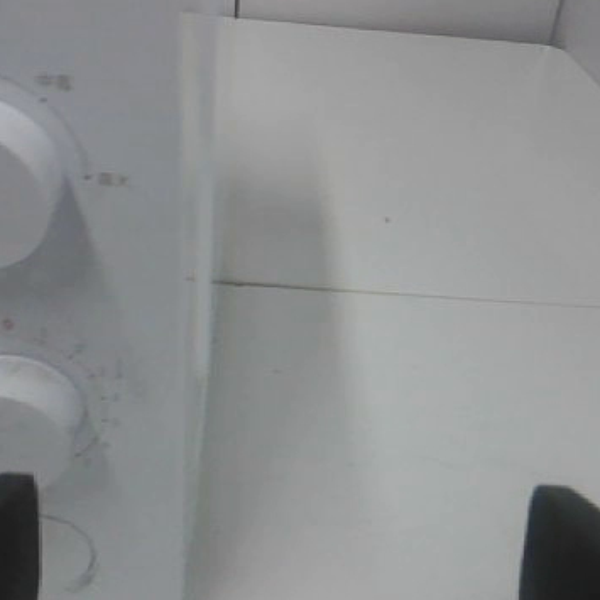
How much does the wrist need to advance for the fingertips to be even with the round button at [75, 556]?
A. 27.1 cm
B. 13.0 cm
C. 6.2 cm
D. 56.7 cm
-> B.
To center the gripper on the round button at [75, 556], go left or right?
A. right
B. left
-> B.
